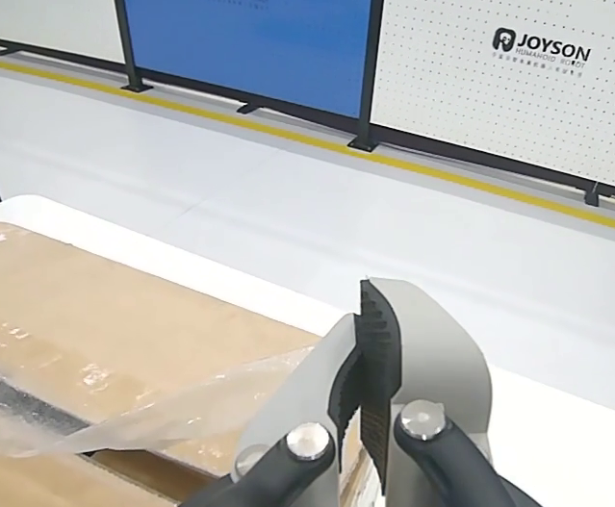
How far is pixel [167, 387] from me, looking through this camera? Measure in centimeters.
I'd estimate 24.4 cm.

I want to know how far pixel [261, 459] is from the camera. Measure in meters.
Around 0.083 m.

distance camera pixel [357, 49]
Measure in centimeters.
It's about 228.7 cm away.

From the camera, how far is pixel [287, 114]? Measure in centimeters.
That's 267.9 cm.

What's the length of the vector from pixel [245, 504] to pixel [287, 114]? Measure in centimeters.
That's roughly 271.5 cm.

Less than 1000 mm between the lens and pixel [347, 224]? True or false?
False.

